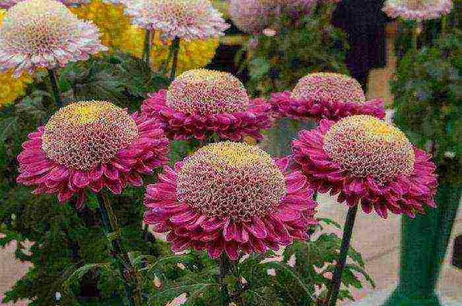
Any idea how far the pink chrysanthemum at (230,201) is from the dense yellow disc florets at (231,181)?
=> It comes to 0.012 m.
Figure out the length of the pink chrysanthemum at (230,201).
=> Roughly 0.092 m.
Tell me how far into the scene the pink chrysanthemum at (230,201) sits, measured from the camera.
=> 0.432 m, roughly.
